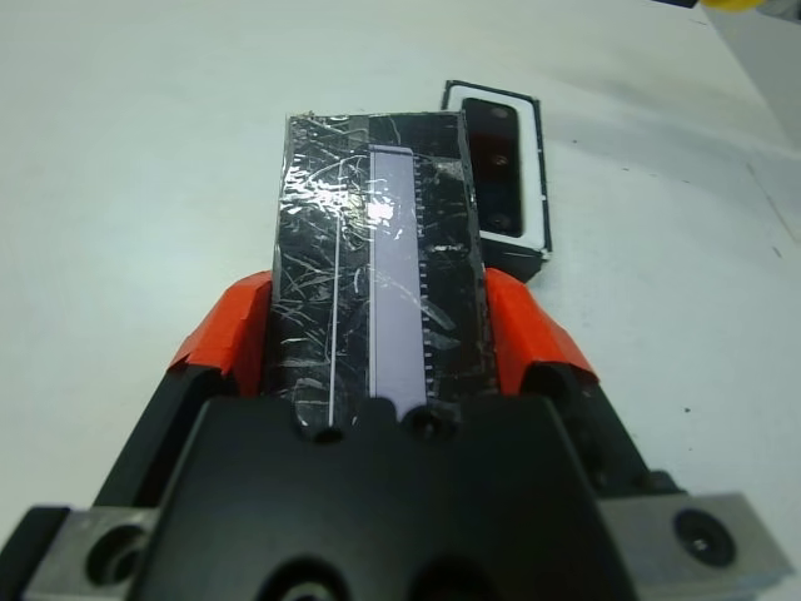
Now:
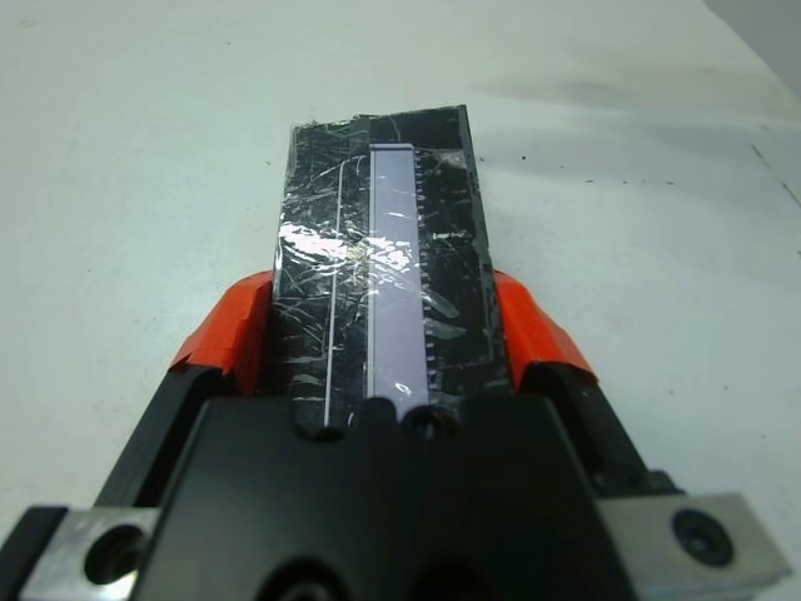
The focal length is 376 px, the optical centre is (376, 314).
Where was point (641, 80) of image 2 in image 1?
[664, 95]
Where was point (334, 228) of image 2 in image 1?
moved
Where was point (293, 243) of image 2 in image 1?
moved
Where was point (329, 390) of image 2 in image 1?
moved
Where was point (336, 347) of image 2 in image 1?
moved
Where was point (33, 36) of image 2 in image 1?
out of view
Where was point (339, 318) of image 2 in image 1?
moved
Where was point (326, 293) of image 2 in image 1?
moved
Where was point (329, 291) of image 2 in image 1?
moved
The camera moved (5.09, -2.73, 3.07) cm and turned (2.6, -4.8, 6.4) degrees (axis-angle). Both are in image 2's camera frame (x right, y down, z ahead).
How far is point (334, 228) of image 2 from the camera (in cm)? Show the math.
Same point in image 1: it moved, so can't triangulate
Estimated depth: about 11.9 cm
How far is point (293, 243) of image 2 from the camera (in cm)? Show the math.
Same point in image 1: it moved, so can't triangulate
Estimated depth: about 11.8 cm
